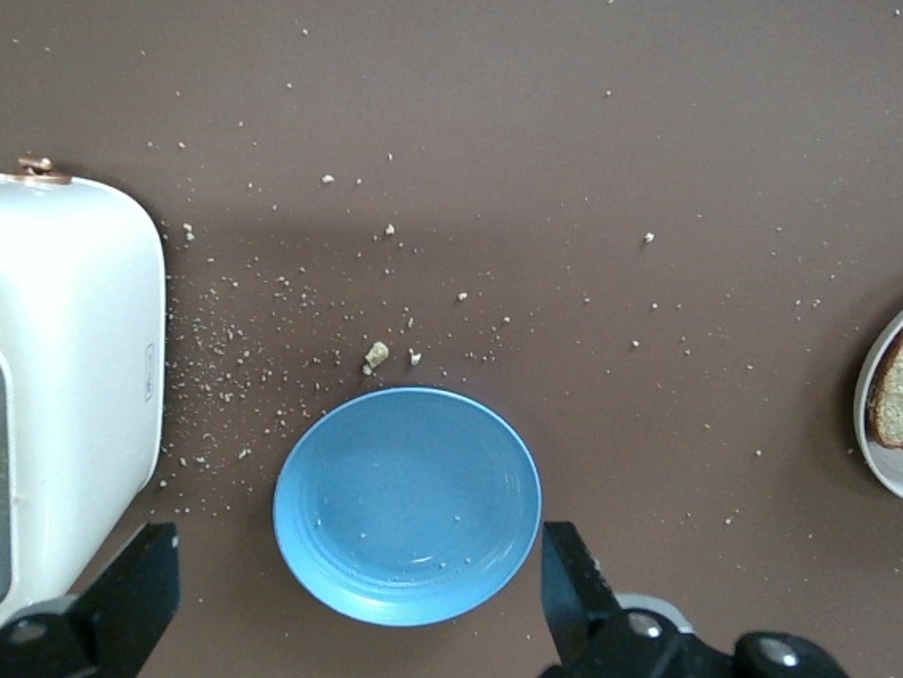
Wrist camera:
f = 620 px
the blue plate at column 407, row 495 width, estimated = 19.5 cm
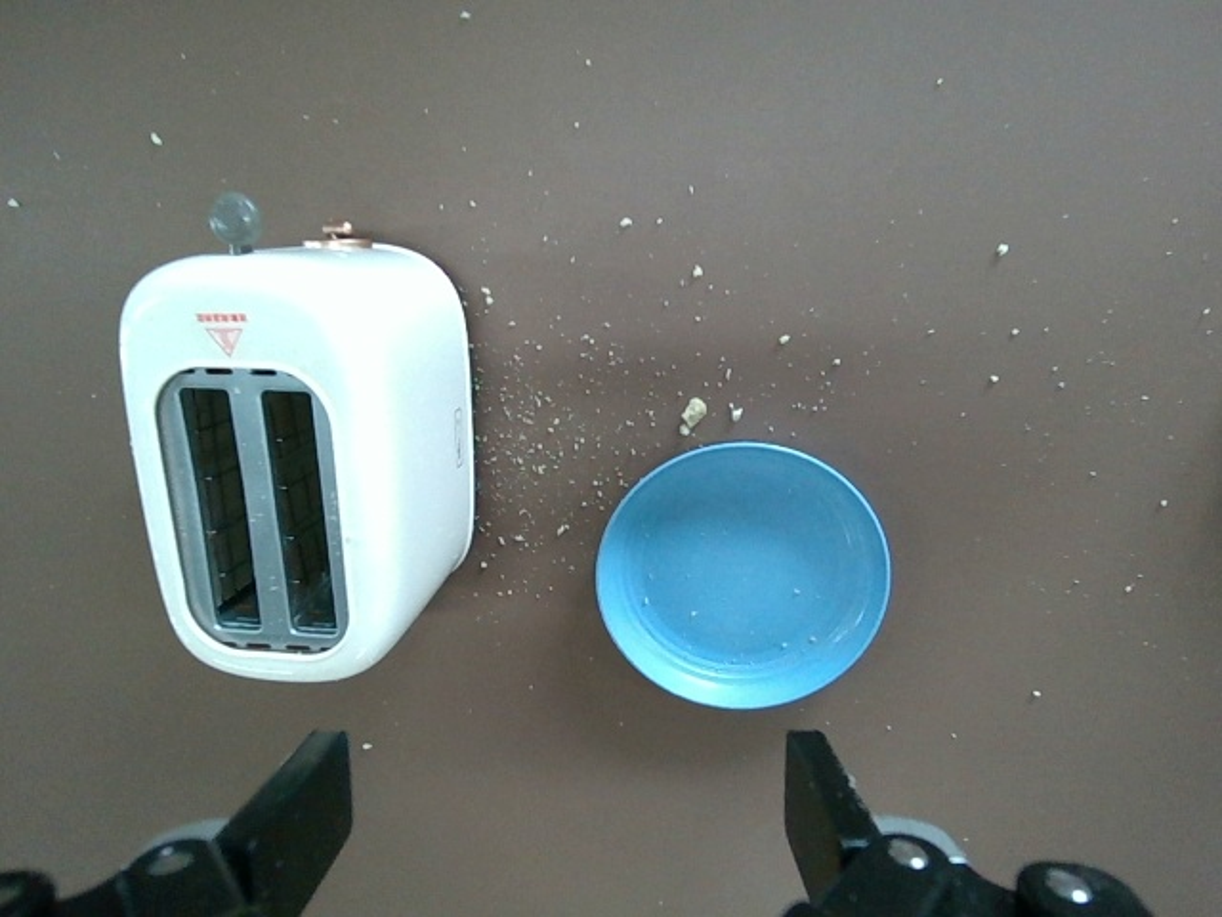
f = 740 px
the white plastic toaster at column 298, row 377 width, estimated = 18.4 cm
